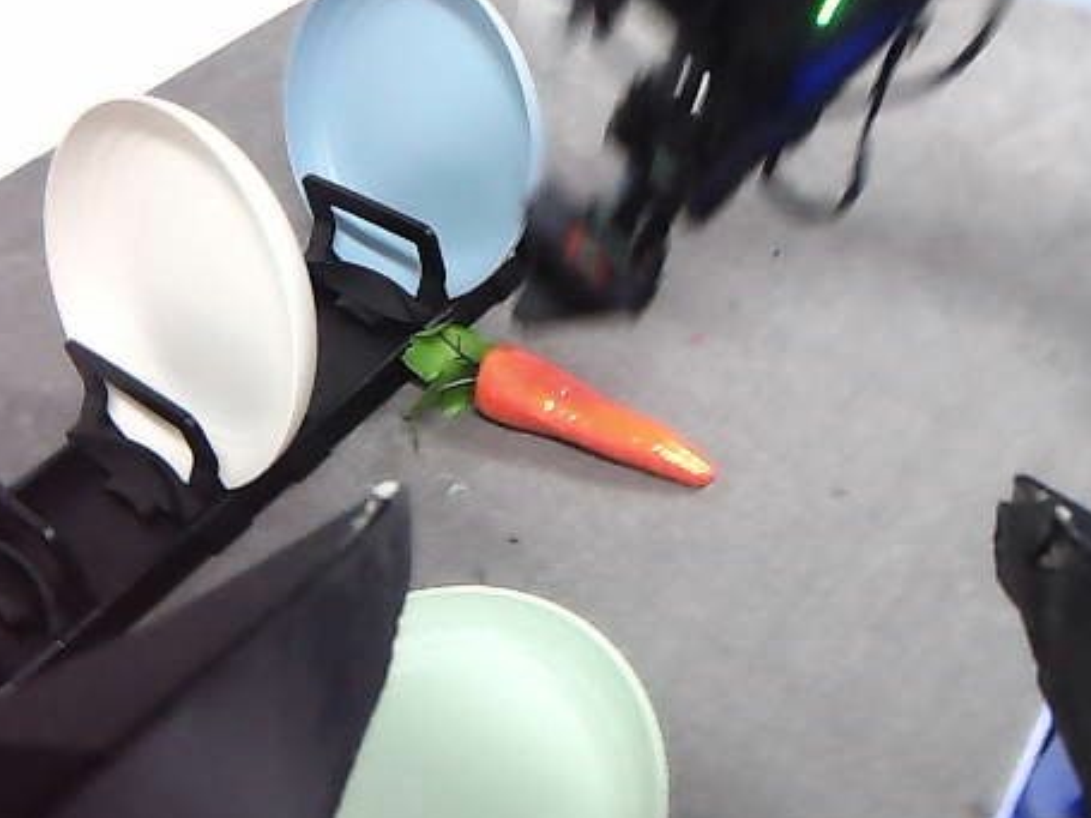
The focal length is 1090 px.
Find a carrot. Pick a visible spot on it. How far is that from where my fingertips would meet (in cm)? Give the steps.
Where the fingertips would meet: at (707, 516), depth ≈ 13.3 cm
Carrot: at (523, 389), depth ≈ 57.6 cm
Forward = object depth - fingertip depth = 57.6 - 13.3 = 44.3 cm
Right of the fingertips ≈ -9.8 cm
Down from the fingertips ≈ 2.2 cm
Distance = sqrt(forward^2 + right^2 + down^2) = sqrt(44.3^2 + (-9.8)^2 + 2.2^2) = 45.4 cm
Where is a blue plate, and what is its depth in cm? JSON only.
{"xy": [411, 92], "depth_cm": 63.7}
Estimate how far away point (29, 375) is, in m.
0.65
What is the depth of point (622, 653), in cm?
49.9
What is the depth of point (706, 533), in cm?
54.3
